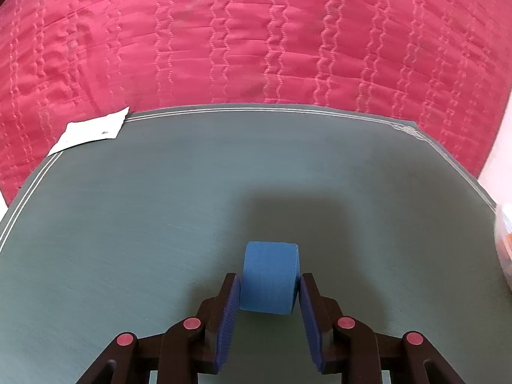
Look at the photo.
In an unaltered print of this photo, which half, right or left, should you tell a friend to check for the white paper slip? left
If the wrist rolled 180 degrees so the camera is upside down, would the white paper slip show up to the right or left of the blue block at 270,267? right
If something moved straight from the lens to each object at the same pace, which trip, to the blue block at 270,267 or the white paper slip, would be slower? the white paper slip
